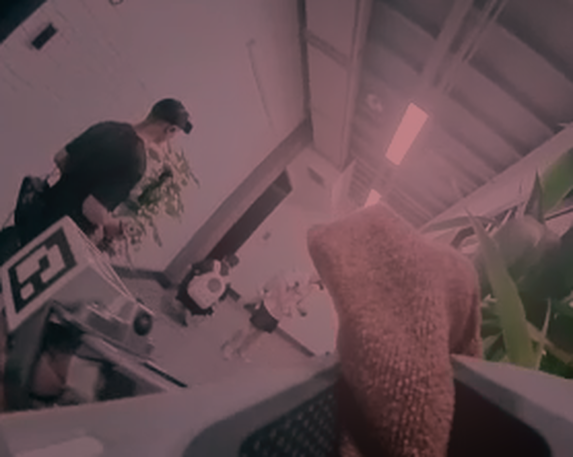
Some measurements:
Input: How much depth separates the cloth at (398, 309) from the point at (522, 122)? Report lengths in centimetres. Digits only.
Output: 173
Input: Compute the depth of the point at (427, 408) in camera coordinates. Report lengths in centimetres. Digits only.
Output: 7
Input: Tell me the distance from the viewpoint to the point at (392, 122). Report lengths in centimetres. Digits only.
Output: 328
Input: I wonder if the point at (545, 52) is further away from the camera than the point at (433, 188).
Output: No.
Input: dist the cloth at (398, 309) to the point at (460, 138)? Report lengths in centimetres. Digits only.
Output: 309
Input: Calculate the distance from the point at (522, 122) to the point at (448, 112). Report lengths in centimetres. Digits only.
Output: 74
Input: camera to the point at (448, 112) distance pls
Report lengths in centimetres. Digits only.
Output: 242
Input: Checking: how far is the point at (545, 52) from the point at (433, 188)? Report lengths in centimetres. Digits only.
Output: 255
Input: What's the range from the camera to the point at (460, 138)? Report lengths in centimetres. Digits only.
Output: 257
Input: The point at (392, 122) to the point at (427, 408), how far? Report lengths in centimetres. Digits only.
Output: 364
